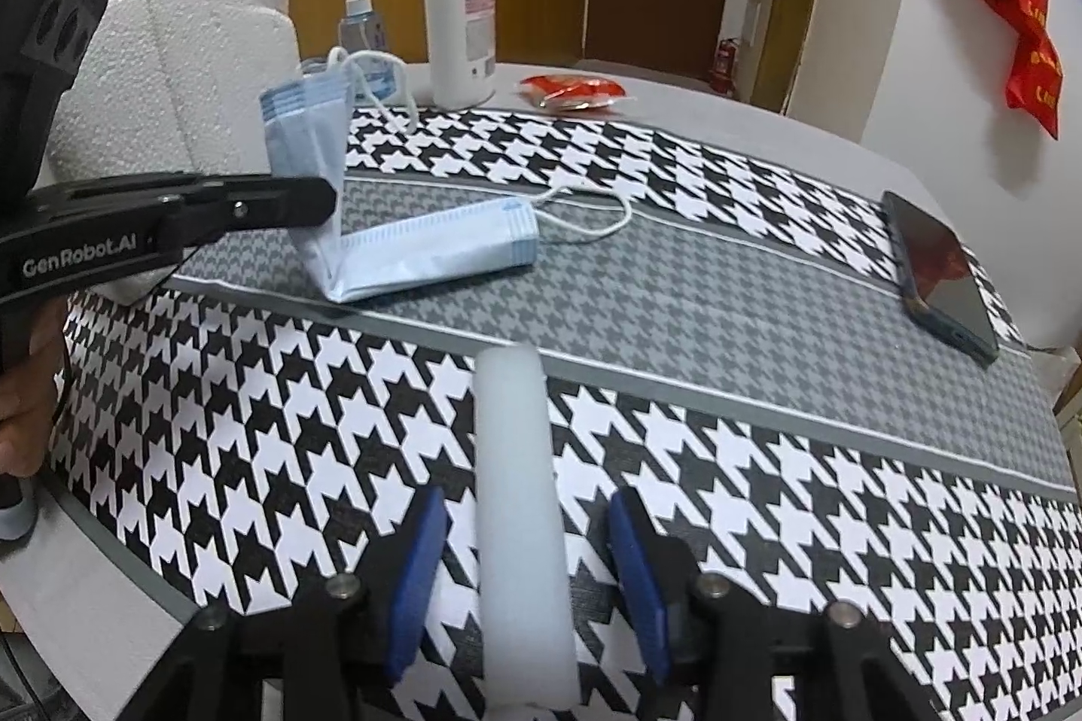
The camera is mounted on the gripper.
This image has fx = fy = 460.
grip width for the foam roll ... 0.023 meters
more remote of the small blue bottle and the foam roll ... The small blue bottle
